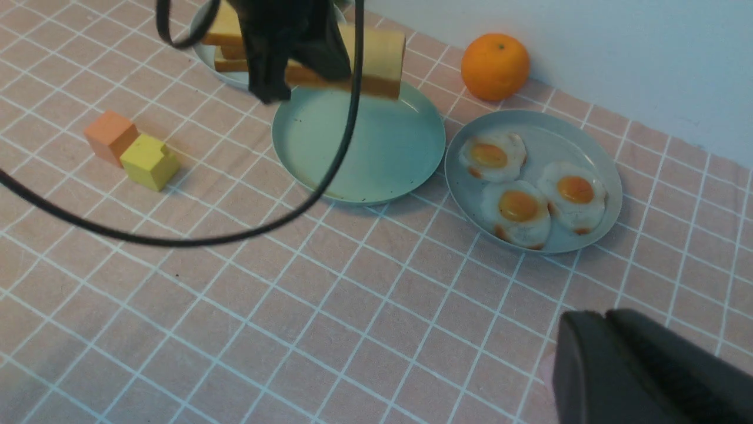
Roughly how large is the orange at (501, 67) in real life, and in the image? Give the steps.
True size ≈ 7.8 cm
Edges: (461, 67), (529, 67)
Size in pixels = 529 − 461 = 68 px
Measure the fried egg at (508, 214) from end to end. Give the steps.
True size ≈ 6.9 cm
Edges: (482, 214), (549, 214)
Size in pixels = 549 − 482 = 67 px
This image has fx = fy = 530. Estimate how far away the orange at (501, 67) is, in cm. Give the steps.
Distance = focal length × true size / size in pixels = 530 × 7.8 / 68 = 60.8 cm
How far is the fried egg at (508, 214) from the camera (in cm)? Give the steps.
Distance = focal length × true size / size in pixels = 530 × 6.9 / 67 = 54.6 cm
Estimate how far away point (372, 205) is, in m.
0.548
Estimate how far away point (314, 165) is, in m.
0.568
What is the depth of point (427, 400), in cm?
44.7
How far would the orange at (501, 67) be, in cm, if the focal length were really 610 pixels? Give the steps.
Distance = focal length × true size / size in pixels = 610 × 7.8 / 68 = 70.0 cm
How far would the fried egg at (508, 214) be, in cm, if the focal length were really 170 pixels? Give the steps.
Distance = focal length × true size / size in pixels = 170 × 6.9 / 67 = 17.5 cm
